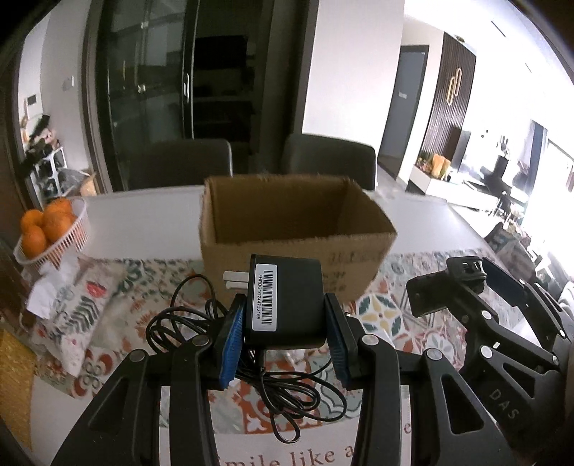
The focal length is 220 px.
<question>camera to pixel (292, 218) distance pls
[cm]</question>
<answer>37.7 cm.</answer>
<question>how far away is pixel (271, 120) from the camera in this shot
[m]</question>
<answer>1.403 m.</answer>
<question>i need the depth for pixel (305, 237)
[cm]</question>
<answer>41.5 cm.</answer>
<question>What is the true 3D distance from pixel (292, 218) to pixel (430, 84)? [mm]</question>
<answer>2866 mm.</answer>
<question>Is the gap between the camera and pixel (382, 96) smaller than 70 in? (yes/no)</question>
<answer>Yes.</answer>
